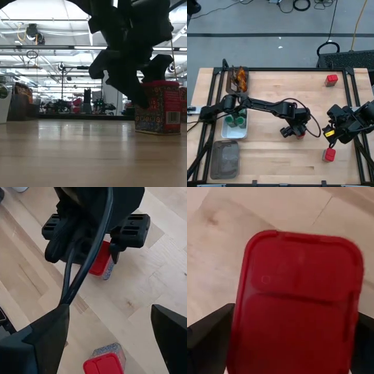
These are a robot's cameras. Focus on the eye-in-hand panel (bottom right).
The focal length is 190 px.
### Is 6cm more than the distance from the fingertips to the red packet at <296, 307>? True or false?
true

